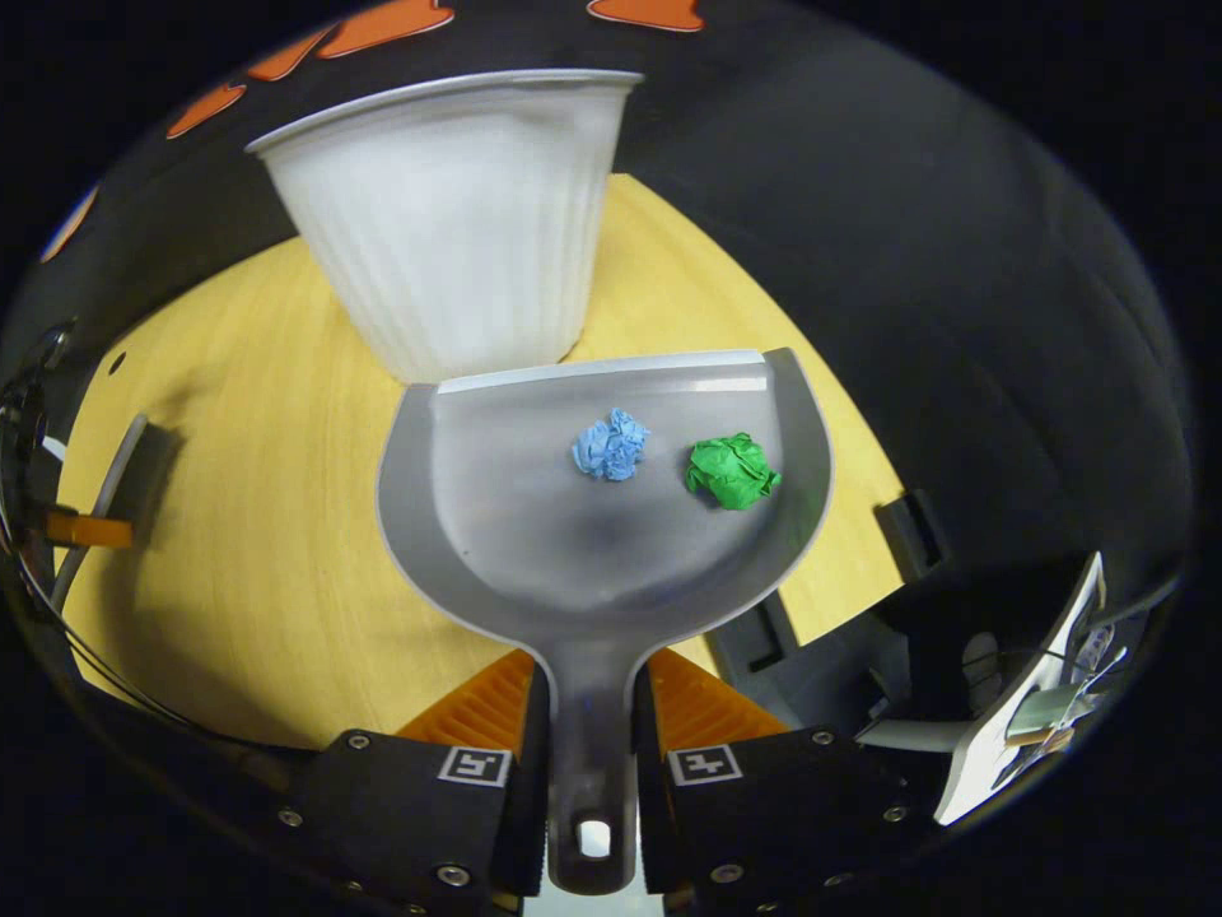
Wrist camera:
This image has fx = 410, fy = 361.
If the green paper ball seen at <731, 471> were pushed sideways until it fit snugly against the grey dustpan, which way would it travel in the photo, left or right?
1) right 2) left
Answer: 2) left
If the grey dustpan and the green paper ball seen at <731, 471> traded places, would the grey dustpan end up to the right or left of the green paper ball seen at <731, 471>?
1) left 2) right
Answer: 2) right
